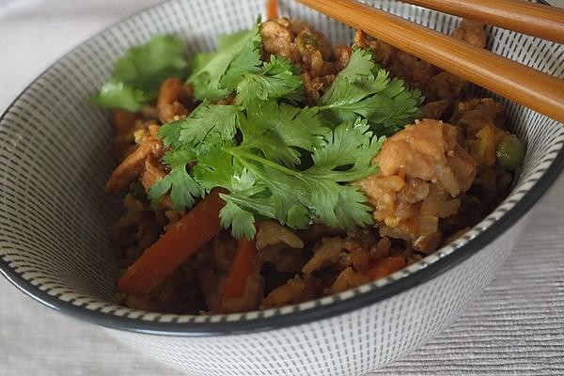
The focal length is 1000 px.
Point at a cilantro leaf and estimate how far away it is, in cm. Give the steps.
Position in the image: (311, 183)
Endpoints: (228, 210), (371, 164)
Size in pixels = sqrt((371 - 228)**2 + (210 - 164)**2) = 150 px
Real size ~ 3.7 cm
Depth = focal length * real size / size in pixels = 1000 * 3.7 / 150 = 24.7 cm
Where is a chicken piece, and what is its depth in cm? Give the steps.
Position in the image: (419, 181)
Endpoints: (397, 238), (442, 122)
Size in pixels = sqrt((442 - 397)**2 + (238 - 122)**2) = 124 px
Real size ~ 3.0 cm
Depth = focal length * real size / size in pixels = 1000 * 3.0 / 124 = 24.2 cm
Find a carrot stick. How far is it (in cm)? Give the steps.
Position in the image: (174, 246)
Endpoints: (125, 292), (223, 200)
Size in pixels = sqrt((223 - 125)**2 + (292 - 200)**2) = 134 px
Real size ~ 3.5 cm
Depth = focal length * real size / size in pixels = 1000 * 3.5 / 134 = 26.1 cm
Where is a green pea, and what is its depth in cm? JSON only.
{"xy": [510, 152], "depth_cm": 25.8}
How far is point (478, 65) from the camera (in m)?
0.243
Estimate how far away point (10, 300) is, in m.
0.307
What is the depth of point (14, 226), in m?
0.264
